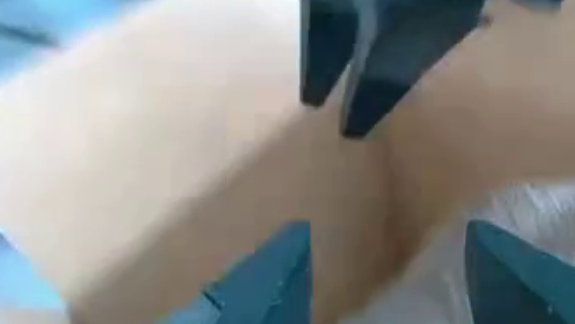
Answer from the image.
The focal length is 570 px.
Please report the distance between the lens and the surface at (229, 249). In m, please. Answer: 0.361 metres
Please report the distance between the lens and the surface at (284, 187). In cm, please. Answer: 37.6 centimetres
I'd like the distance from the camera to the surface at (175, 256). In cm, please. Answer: 33.4 centimetres
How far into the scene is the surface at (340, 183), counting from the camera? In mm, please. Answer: 415 millimetres
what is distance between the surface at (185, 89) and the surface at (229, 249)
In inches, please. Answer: 4.1 inches
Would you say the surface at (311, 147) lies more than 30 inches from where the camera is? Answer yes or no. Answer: no
